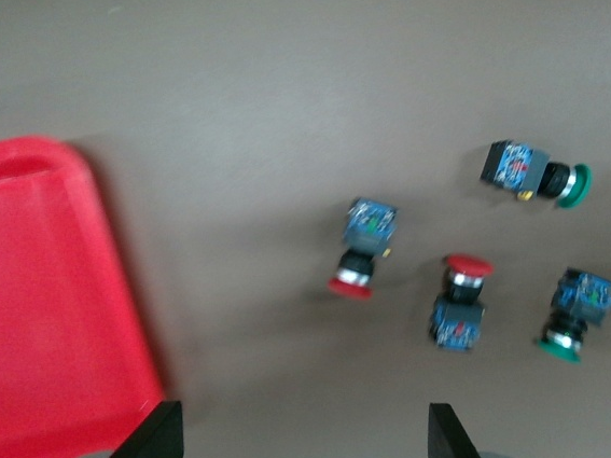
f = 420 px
**Question:** With the gripper at the image centre, which of its sides is less likely to bump the red-capped button at (464, 264), left or right?
**Answer:** Left.

**Question:** Should the camera swing left or right to bring the red tray at (72, 383) toward the centre of the view?
**Answer:** Left.

**Question:** Does the red-capped button at (464, 264) fall inside the right half of the frame?
**Answer:** Yes.

